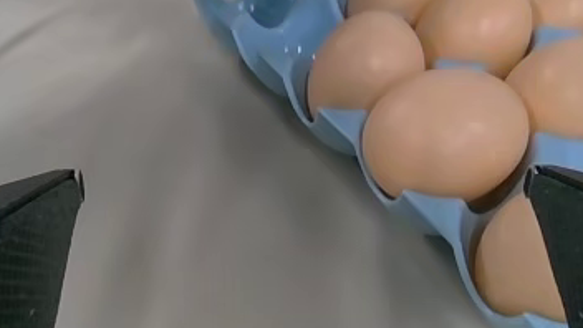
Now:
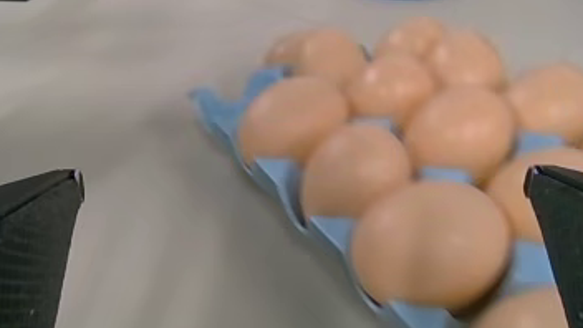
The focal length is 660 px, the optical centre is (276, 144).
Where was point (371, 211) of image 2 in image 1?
[383, 102]
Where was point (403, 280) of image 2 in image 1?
[417, 173]
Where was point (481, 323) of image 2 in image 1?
[499, 214]
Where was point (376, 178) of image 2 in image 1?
[388, 68]
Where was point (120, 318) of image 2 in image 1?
[120, 214]
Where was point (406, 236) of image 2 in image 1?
[422, 126]
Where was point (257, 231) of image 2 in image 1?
[260, 129]
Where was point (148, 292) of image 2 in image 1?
[148, 188]
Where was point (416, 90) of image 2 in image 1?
out of view
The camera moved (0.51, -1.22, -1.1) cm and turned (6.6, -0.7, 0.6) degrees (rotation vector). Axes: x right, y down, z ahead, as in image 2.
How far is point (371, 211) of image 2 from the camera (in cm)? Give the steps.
Same point in image 1: (383, 102)
Lens distortion: small
Without the rotation = (383, 102) rotated by (-6.6, 0.7, -0.6) degrees = (391, 177)
Disparity in y = 177 - 211 = -34 px
Pixels from centre = 177 - 144 = 33 px
Depth = (focal length * move down - pixels from centre * move ahead) / disparity = (660 * (-1.22) - 33 * (-1.1)) / (-34) = (-805.2 - (-36.3)) / (-34) = -768.9 / (-34) = 22.6 cm
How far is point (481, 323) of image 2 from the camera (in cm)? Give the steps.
Same point in image 1: (499, 214)
Lens distortion: small
Without the rotation = (499, 214) rotated by (-6.6, 0.7, -0.6) degrees = (514, 290)
Disparity in x = 514 - 481 = 33 px
Pixels from centre = 514 - 276 = 238 px
Depth = (focal length * move right - pixels from centre * move ahead) / disparity = (660 * 0.51 - 238 * (-1.1)) / 33 = (336.6 - (-261.8)) / 33 = 598.4 / 33 = 18.1 cm
